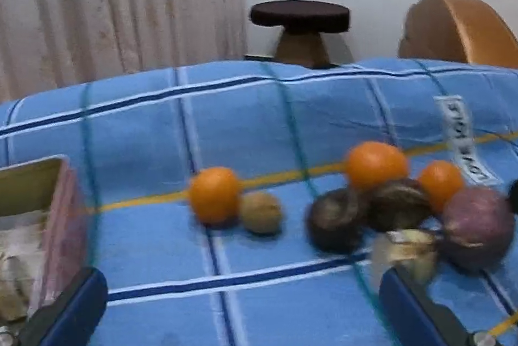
1. From the camera's viewpoint, would 'go right of the small brown kiwi @ (261, 212)' be a good hint for finding the purple fruit @ (476, 228)?
yes
2. Is the purple fruit @ (476, 228)'s center x pixel coordinate less than the small brown kiwi @ (261, 212)'s?
no
